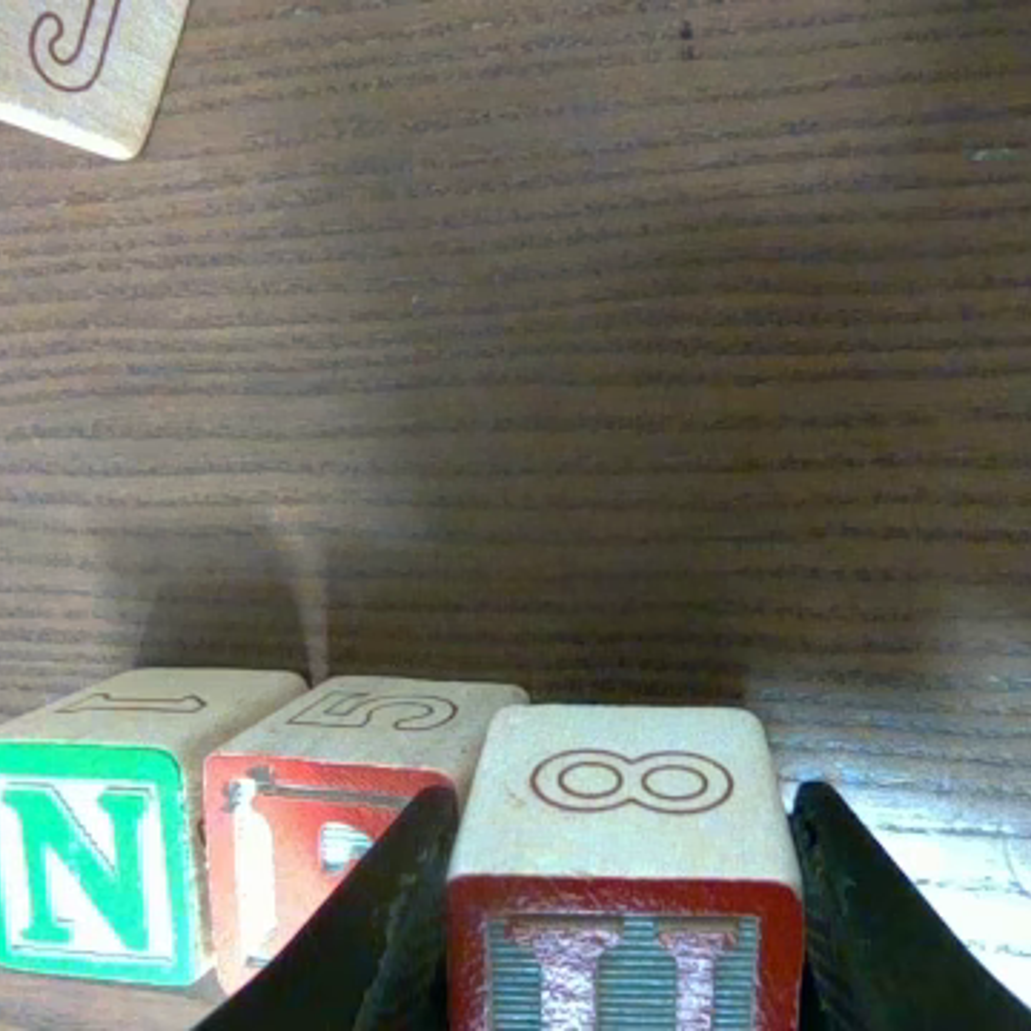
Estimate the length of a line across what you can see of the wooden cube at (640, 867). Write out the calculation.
Physical span: about 2.8 cm
Opposite edges: (451, 867), (797, 867)
Span in pixels = 797 - 451 = 346 px
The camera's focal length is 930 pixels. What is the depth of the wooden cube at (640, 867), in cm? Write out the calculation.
Depth = focal length * physical span / span in pixels = 930 * 2.8 / 346 = 7.5 cm
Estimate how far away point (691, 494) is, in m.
0.118
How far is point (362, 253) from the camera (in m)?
0.123
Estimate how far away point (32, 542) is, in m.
0.138
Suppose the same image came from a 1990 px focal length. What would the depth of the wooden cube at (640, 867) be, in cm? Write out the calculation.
Depth = focal length * physical span / span in pixels = 1990 * 2.8 / 346 = 16.1 cm
